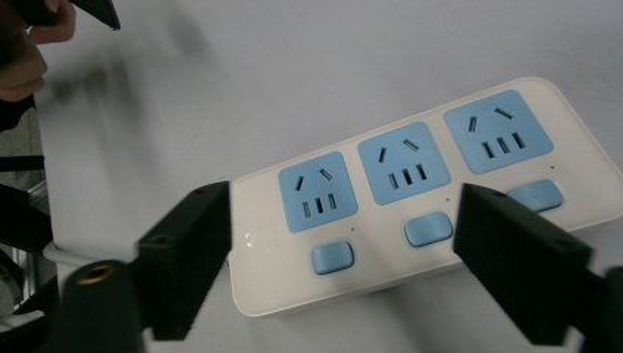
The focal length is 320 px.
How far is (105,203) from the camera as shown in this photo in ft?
0.770

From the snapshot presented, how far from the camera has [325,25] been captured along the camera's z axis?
0.237 m

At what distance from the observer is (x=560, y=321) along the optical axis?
63 mm

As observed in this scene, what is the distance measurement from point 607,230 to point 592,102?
0.066 m

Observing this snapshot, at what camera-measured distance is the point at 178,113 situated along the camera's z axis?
24.8 cm

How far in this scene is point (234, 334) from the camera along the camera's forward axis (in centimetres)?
16.9

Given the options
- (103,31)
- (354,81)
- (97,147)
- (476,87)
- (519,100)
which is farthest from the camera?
(103,31)

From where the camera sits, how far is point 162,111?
0.255 metres

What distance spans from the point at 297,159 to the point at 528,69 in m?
0.138

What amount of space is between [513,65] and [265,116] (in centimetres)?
15.4

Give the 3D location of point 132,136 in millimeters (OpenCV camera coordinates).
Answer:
(-143, -32, 255)

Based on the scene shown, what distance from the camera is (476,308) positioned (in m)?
0.142

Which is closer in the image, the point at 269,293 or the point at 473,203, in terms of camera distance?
the point at 473,203

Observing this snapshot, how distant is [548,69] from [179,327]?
0.211 m

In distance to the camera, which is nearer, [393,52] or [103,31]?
[393,52]

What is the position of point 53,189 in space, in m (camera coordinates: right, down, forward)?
(-0.210, 0.010, 0.258)

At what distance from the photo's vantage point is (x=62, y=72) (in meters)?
0.326

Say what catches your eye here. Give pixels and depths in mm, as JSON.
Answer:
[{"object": "power strip", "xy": [412, 183], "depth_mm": 142}, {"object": "blue switch", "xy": [331, 258], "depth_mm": 139}]
